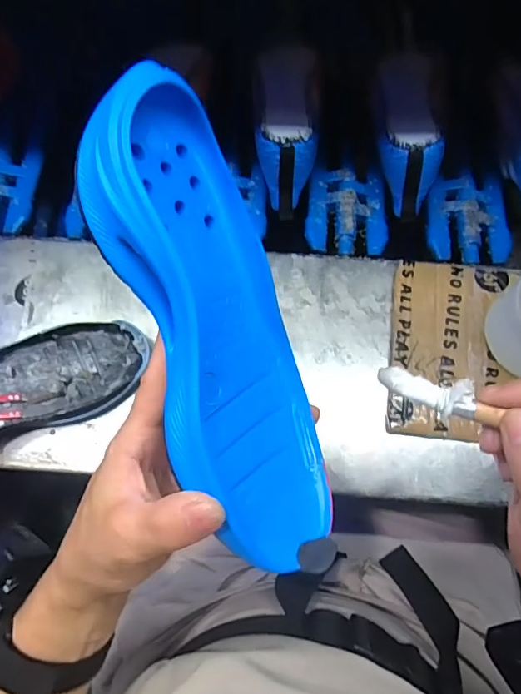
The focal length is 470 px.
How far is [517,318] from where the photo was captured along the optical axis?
39.9cm

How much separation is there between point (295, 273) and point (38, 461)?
1.006 feet

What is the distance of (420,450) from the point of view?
43.7 centimetres

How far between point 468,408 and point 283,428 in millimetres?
102

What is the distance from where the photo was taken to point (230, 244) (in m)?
0.260

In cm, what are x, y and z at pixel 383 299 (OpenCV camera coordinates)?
(12.5, -4.8, 48.1)

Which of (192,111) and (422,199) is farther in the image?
(422,199)

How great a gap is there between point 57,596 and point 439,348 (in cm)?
37.0

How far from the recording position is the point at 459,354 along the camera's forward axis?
17.71 inches

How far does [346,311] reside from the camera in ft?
1.557

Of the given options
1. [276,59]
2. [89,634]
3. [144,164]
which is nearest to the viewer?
[144,164]

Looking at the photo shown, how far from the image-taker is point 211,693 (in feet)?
0.965

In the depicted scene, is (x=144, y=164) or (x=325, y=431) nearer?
(x=144, y=164)

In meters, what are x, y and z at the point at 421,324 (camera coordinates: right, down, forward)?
(0.158, -0.022, 0.462)

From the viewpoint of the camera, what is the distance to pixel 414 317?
1.523ft

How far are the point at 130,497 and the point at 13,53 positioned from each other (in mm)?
658

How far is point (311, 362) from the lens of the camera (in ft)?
1.502

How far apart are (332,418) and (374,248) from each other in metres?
0.218

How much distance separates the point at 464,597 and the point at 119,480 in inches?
16.17

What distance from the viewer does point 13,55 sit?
24.65 inches

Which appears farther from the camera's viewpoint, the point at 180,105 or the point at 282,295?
the point at 282,295

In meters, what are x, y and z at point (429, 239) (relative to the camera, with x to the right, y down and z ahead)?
(0.196, -0.125, 0.548)

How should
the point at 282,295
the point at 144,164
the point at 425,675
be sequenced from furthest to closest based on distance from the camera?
the point at 282,295 → the point at 425,675 → the point at 144,164
